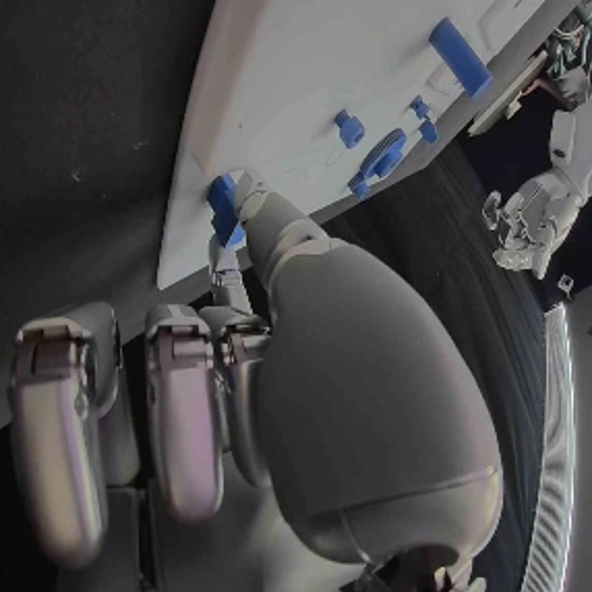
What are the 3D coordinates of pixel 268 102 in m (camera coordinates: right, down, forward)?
(-0.010, -0.056, 0.090)

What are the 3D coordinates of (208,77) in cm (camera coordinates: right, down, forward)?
(-2.9, -5.8, 7.8)

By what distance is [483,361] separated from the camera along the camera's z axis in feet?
3.640

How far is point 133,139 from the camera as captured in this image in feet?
0.284

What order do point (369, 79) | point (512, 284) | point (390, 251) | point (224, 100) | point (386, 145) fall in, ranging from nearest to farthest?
point (224, 100)
point (369, 79)
point (386, 145)
point (390, 251)
point (512, 284)

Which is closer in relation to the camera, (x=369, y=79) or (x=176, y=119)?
(x=176, y=119)

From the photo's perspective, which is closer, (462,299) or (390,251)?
(390,251)

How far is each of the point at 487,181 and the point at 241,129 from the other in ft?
9.557

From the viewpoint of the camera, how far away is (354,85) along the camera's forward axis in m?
0.119

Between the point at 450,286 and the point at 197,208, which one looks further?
the point at 450,286

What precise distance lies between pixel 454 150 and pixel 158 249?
2.844 metres

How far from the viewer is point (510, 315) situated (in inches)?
60.54

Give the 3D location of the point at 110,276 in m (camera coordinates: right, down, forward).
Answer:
(-0.108, -0.008, 0.140)

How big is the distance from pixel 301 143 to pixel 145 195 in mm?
79

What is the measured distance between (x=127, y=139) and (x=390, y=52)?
4.85 inches

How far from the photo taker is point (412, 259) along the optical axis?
1057 mm

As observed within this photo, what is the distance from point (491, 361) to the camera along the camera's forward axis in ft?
3.798

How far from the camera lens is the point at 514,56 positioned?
34.2cm

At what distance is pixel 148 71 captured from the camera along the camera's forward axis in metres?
0.070

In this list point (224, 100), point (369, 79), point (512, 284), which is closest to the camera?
point (224, 100)

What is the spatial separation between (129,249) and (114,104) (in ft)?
0.260

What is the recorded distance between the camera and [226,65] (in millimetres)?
72

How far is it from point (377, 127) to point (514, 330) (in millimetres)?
1891
